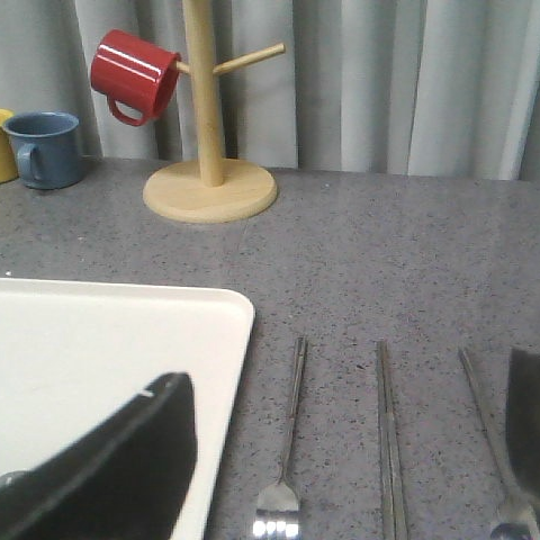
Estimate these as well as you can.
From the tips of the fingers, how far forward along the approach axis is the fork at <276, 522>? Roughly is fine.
15cm
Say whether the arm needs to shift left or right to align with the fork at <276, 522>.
Left
